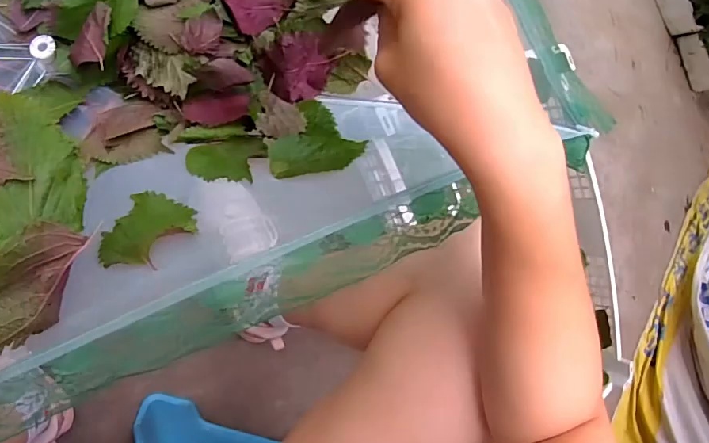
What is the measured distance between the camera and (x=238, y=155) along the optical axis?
0.350 meters

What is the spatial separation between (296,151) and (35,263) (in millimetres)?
200

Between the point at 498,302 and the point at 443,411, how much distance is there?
0.127m

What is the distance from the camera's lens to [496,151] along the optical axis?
0.681ft

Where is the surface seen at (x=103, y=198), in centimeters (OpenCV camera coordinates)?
(-17.8, -2.2, 31.8)

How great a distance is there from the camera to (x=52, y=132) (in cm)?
19.4

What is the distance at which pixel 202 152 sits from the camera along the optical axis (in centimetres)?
35.5

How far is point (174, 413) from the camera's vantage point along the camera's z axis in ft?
2.125

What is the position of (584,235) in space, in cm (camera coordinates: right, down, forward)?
(40.2, 0.4, 77.6)

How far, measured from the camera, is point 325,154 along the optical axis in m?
0.341

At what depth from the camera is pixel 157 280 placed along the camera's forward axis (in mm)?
247

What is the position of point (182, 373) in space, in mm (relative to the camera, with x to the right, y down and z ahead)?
(-271, 242, 711)

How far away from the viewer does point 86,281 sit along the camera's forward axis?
0.816 feet

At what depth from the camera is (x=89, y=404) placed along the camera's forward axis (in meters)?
0.621
